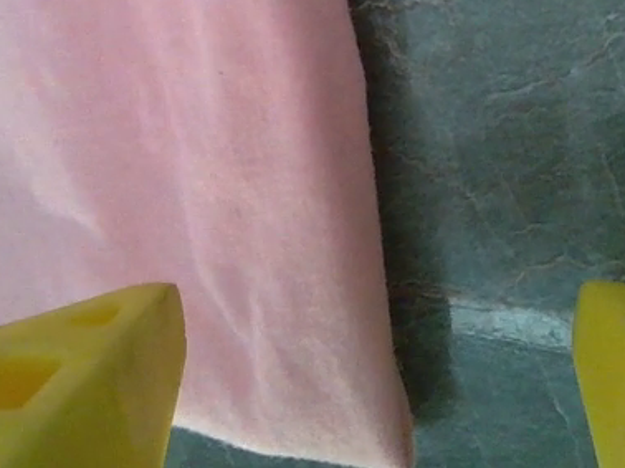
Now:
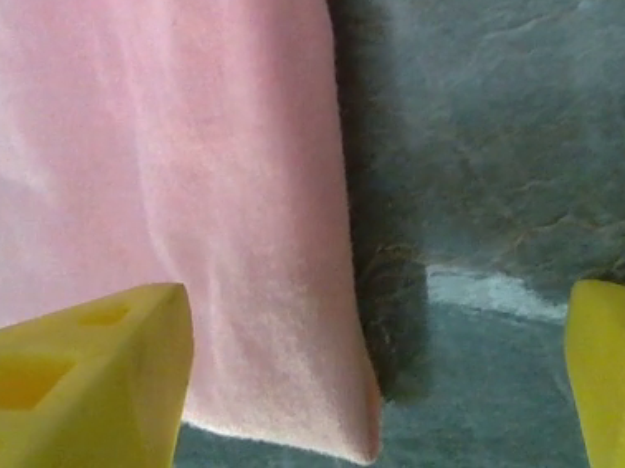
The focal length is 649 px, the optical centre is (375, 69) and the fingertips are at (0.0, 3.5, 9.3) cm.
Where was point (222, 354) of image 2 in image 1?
[267, 376]
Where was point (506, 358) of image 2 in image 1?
[510, 383]
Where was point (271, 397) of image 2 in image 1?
[314, 416]
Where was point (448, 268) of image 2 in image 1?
[457, 302]
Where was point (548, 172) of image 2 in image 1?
[545, 217]
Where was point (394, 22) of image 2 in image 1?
[407, 81]
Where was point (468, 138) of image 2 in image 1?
[474, 185]
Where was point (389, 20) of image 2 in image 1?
[403, 79]
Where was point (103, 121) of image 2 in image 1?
[148, 161]
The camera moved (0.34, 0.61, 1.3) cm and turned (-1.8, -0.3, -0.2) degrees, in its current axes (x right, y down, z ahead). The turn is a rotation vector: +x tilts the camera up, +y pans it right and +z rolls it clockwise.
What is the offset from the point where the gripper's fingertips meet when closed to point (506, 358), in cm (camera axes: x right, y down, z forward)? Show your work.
Same point in image 1: (510, 383)
Lens distortion: small
Without the rotation = (510, 383) rotated by (1.8, 0.3, 0.2) degrees = (511, 359)
Disparity in x = 511 - 506 = 5 px, too small to triangulate
Depth by eye ≈ 10.2 cm
Right of the camera = (x - centre x) × depth / focal length = (506 - 375) × 10.2 / 649 = 2.1 cm
Down from the camera = (y - centre y) × depth / focal length = (358 - 69) × 10.2 / 649 = 4.5 cm
From the fingertips = (right, down, depth) - fingertips = (2.1, 4.5, 10.2) - (0.0, 3.5, 9.3) = (2.1, 1.0, 0.9) cm
Would closing now pinch that exact spot? maybe
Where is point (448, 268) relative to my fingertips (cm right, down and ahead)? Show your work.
Same point in image 1: (457, 302)
Lens distortion: small
Without the rotation = (457, 302) rotated by (1.8, 0.3, 0.2) degrees = (459, 280)
Disparity in y = 280 - 268 = 12 px
Pixels from centre = 280 - 69 = 211 px
Depth = (focal length × move down - pixels from centre × move ahead) / disparity = (649 × 0.61 - 211 × 1.3) / 12 = (395.89 - 274.3) / 12 = 121.59 / 12 = 10.1 cm
Right of the camera = (x - centre x) × depth / focal length = (448 - 375) × 10.1 / 649 = 1.1 cm
Down from the camera = (y - centre y) × depth / focal length = (268 - 69) × 10.1 / 649 = 3.1 cm
From the fingertips = (right, down, depth) - fingertips = (1.1, 3.1, 10.1) - (0.0, 3.5, 9.3) = (1.1, -0.4, 0.8) cm
Would closing now pinch that exact spot? maybe
